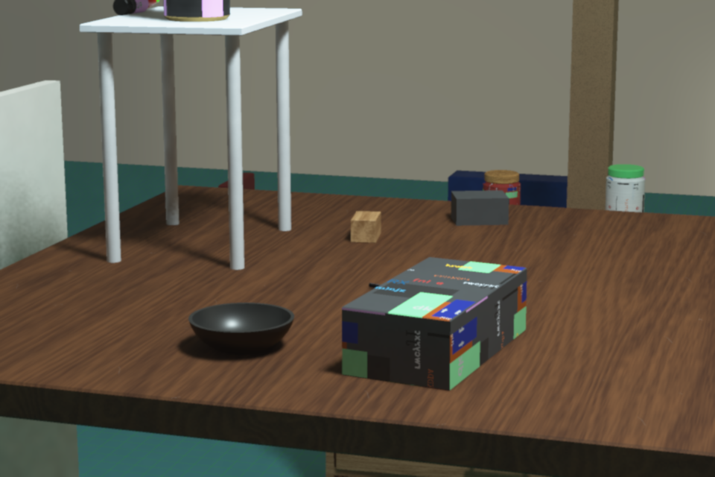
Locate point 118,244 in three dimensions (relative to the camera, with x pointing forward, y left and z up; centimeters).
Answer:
(151.8, 24.2, -0.6)

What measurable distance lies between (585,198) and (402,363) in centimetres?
193.6

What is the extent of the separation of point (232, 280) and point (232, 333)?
25.9 cm

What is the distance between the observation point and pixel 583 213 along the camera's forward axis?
1.74m

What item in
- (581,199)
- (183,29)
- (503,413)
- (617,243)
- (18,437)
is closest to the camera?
(503,413)

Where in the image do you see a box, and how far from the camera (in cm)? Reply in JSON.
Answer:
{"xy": [433, 323], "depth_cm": 112.5}

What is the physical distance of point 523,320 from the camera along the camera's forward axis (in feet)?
4.19

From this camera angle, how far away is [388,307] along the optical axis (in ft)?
3.79

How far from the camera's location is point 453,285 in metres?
1.22

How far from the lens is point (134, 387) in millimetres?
1143

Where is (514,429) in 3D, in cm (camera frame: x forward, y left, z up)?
(105.3, -11.0, -13.4)

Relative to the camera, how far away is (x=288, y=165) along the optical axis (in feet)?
5.38

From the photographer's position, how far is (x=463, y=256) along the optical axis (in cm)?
153.9

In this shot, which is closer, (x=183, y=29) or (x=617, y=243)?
(x=183, y=29)

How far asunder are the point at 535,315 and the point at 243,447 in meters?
2.01

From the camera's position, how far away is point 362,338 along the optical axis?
3.788 ft

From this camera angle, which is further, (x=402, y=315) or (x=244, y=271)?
(x=244, y=271)

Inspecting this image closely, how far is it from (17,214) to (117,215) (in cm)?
38.6
